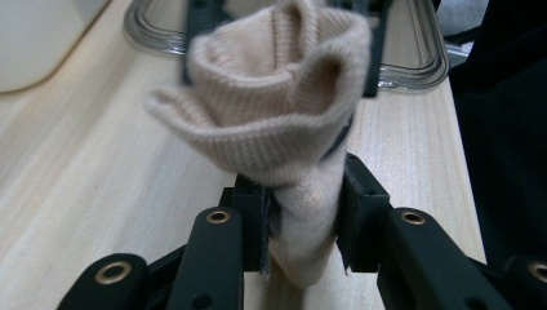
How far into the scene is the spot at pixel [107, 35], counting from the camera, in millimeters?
167 millimeters.
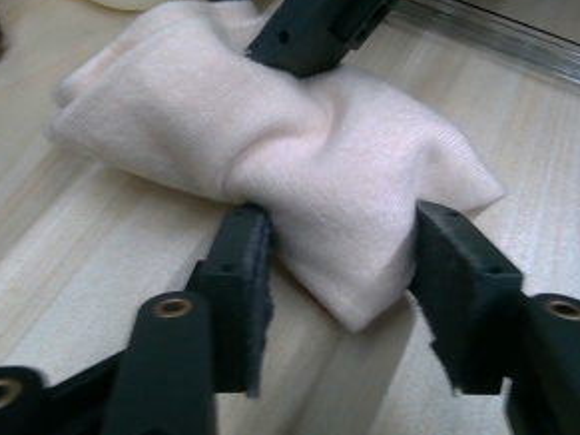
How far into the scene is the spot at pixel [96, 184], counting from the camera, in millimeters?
121 millimeters.
